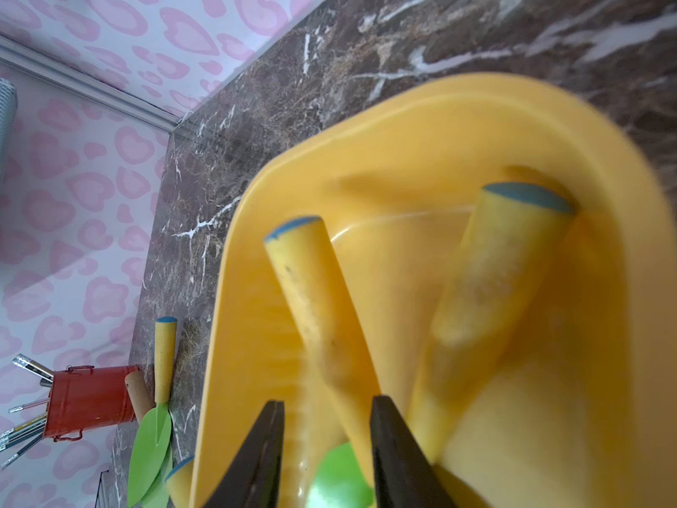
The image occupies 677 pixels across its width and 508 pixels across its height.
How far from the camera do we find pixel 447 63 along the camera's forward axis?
0.155 metres

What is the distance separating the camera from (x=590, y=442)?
9.4cm

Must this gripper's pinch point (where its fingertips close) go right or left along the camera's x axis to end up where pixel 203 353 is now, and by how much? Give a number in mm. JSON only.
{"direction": "left", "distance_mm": 149}

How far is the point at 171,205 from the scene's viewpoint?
0.497m

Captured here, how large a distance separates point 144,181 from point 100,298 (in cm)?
24.8

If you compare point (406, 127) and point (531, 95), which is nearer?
point (531, 95)

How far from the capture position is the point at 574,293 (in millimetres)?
101

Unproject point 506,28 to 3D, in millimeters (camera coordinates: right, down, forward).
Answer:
(77, -97, 136)

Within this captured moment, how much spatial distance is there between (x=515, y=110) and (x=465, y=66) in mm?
103

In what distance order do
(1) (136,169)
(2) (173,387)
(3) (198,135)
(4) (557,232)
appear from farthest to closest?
(1) (136,169) > (3) (198,135) > (2) (173,387) > (4) (557,232)

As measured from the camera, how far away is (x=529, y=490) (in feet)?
0.338

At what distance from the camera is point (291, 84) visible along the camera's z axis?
0.867 ft

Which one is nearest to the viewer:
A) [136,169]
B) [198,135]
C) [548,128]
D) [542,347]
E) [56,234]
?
[548,128]

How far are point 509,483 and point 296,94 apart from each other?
0.277 m

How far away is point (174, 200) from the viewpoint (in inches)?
19.05

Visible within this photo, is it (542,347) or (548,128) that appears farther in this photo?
(542,347)

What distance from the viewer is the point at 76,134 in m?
0.516

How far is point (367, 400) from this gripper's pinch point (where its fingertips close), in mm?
26

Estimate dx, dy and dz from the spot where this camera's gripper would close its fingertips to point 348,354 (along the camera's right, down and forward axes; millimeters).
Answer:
(9, -14, 16)

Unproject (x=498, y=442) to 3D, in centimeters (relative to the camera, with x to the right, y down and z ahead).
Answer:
(6.0, 6.6, 11.1)

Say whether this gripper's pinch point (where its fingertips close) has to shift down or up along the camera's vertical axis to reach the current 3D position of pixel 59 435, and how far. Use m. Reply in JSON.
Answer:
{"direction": "down", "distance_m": 0.217}

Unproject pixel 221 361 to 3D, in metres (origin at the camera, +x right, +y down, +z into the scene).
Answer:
(-0.065, 0.056, 0.154)

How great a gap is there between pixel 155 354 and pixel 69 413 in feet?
0.702

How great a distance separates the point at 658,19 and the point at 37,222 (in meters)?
0.768

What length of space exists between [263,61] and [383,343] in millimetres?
313

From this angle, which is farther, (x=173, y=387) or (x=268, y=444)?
(x=173, y=387)

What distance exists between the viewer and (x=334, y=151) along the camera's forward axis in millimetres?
116
